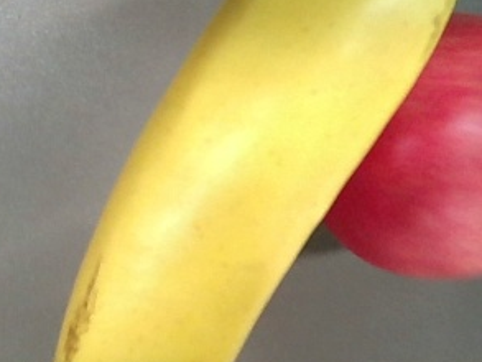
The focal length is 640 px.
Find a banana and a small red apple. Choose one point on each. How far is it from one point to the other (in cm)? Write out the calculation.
Banana: pixel (318, 43), depth ≈ 10.0 cm
Small red apple: pixel (474, 178), depth ≈ 15.1 cm
Difference in the image plane ≈ 5.3 cm
Depth difference = 15.1 - 10.0 = 5.1 cm
Straight-line distance = √(difference in the image plane² + depth difference²) = √(5.3² + 5.1²) = 7.4 cm
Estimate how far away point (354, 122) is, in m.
0.10
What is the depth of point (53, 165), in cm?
22.4
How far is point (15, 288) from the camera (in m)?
0.24
